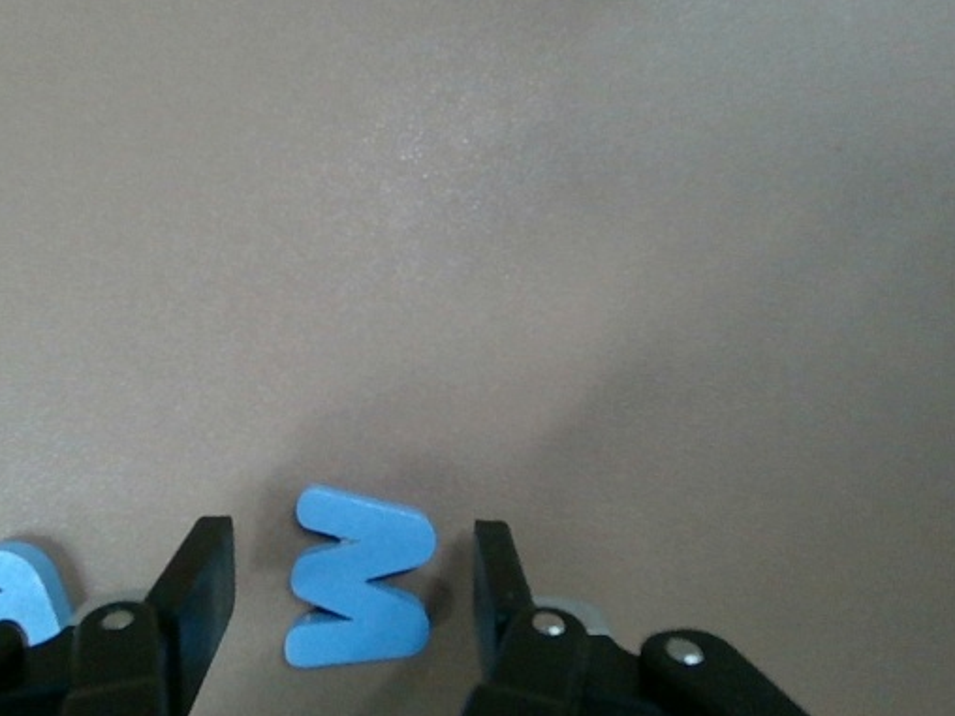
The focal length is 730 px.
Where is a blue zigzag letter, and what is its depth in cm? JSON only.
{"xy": [360, 577], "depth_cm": 16.0}
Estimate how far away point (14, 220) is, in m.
0.171
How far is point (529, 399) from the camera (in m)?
0.169
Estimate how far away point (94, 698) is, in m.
0.094
